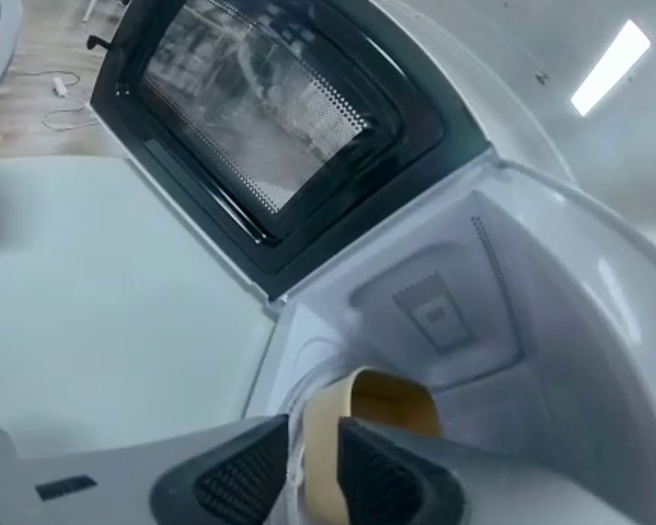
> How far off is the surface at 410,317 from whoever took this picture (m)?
0.242 m
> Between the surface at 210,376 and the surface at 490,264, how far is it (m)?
0.247 m
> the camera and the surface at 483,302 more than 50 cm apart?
no
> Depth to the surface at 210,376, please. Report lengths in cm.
15.5 cm
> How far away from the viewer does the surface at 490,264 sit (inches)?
6.5 in
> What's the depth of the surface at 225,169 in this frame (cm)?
20.1 cm
